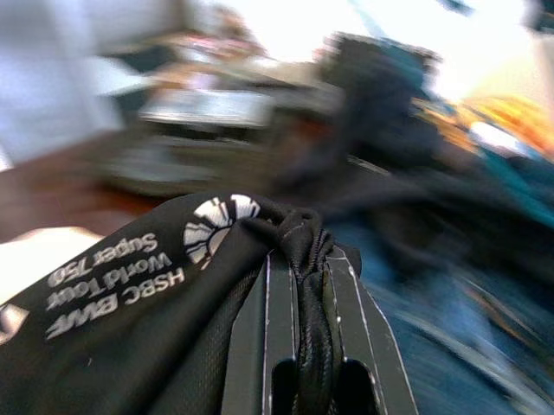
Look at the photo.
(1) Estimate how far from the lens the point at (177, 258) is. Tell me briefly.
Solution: The point at (177, 258) appears at a camera distance of 4.8 in.
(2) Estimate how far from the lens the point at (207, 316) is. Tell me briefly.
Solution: The point at (207, 316) appears at a camera distance of 3.4 in.
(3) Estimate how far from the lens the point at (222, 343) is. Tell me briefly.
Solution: The point at (222, 343) appears at a camera distance of 2.9 in.
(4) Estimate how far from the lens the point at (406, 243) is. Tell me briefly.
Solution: The point at (406, 243) appears at a camera distance of 10.4 in.
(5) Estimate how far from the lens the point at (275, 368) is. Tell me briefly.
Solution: The point at (275, 368) appears at a camera distance of 2.5 in.
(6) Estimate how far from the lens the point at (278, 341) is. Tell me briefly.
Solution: The point at (278, 341) appears at a camera distance of 2.6 in.
